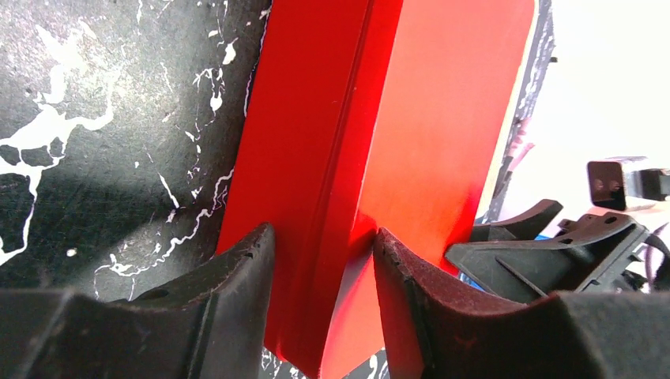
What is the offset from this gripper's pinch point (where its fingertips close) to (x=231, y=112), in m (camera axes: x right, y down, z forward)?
(-0.043, -0.055, 0.011)

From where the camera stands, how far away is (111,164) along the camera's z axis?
0.416 feet

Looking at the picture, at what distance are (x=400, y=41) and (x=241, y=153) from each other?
0.272 feet

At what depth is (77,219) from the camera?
0.403 ft

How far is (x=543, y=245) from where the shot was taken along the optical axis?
0.23 metres

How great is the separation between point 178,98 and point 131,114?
0.064 feet

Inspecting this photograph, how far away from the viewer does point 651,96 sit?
2.129ft

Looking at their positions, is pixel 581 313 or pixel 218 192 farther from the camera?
pixel 218 192

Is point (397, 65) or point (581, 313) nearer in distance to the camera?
point (581, 313)

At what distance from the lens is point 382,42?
12.2 centimetres

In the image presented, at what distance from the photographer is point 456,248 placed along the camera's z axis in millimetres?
227

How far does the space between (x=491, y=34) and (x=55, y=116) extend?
0.730ft

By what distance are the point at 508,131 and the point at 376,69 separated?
51.4cm

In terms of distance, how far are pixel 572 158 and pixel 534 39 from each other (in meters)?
0.29

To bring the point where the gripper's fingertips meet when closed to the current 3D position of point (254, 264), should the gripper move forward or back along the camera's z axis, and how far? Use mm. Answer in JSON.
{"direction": "back", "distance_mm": 55}

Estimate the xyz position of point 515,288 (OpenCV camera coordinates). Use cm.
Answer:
(12.6, 6.5, 22.8)

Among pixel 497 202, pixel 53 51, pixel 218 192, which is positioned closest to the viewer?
pixel 53 51

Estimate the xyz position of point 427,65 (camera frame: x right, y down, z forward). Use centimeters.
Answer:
(4.3, -5.5, 14.7)

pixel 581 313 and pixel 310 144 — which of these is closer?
pixel 581 313

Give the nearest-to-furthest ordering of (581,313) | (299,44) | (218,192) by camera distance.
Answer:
(581,313) < (299,44) < (218,192)

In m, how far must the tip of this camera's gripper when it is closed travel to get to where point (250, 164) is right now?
0.04

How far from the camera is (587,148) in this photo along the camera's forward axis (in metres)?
0.69

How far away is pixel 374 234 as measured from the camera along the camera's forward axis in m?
0.14

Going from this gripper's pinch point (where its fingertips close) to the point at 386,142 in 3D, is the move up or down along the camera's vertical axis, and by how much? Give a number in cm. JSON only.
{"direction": "up", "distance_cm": 3.7}

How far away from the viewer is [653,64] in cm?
64.1

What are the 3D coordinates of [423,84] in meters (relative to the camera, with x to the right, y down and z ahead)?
(0.041, -0.047, 0.148)

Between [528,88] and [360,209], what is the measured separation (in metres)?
0.61
